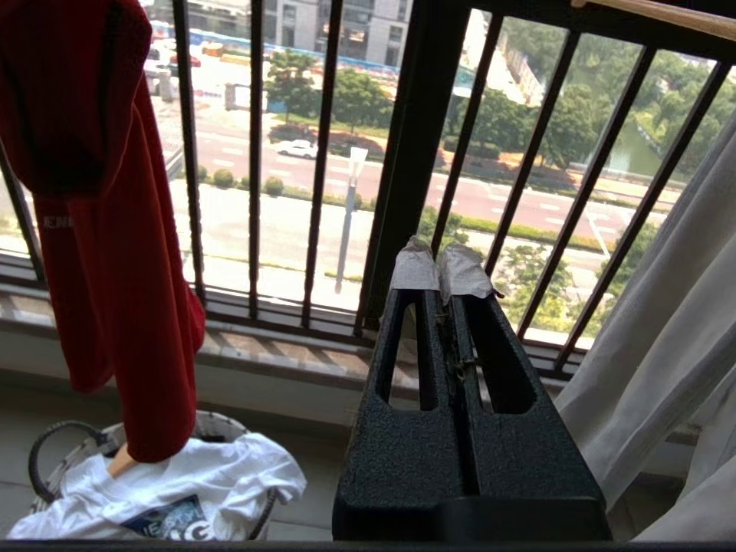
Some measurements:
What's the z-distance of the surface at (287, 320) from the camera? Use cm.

Its depth is about 124.0 cm.

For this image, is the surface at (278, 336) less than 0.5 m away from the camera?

No

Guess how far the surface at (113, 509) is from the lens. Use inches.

Approximately 33.3 in.

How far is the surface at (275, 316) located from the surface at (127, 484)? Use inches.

Approximately 19.0 in.

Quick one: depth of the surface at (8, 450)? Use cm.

It's roughly 124.3 cm from the lens.

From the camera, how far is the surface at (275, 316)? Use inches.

I'd say 48.8 in.

